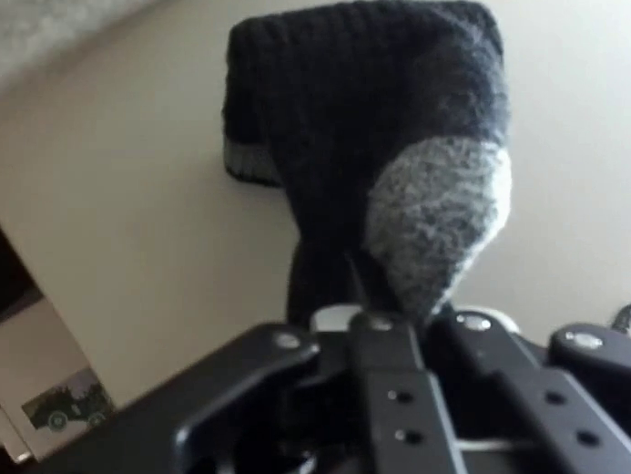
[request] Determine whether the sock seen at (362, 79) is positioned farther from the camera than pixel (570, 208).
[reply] no
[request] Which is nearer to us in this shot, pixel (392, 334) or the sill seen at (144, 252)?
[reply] pixel (392, 334)
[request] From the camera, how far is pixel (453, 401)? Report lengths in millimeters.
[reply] 128 mm
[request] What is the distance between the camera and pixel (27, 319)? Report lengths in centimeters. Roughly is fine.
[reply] 41 cm
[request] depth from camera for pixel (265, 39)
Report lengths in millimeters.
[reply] 170 mm
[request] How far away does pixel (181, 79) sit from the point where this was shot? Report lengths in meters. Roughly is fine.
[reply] 0.24 m
